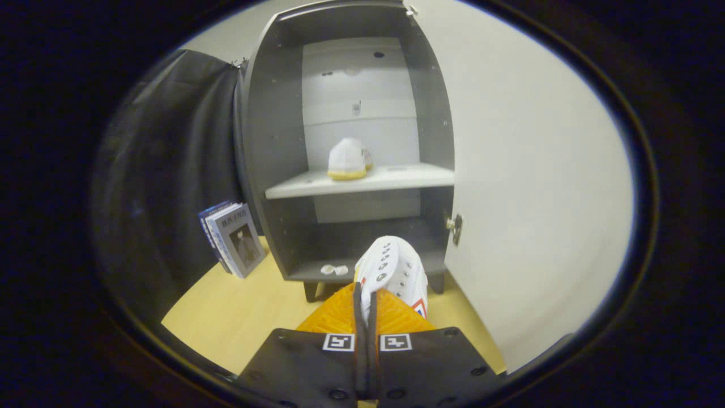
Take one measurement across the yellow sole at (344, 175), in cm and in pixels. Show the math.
Actual size ≈ 5.2 cm
Opposite edges: (329, 176), (365, 175)
Apparent size = √((365 - 329)² + (176 - 175)²) = 36 px
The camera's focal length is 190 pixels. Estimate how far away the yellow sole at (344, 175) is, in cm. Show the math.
Depth = focal length × actual size / apparent size = 190 × 5.2 / 36 = 27.4 cm
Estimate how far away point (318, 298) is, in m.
0.431
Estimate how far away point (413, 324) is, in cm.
8.3
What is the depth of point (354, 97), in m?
0.427
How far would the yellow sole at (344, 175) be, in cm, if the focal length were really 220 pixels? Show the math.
Depth = focal length × actual size / apparent size = 220 × 5.2 / 36 = 31.8 cm
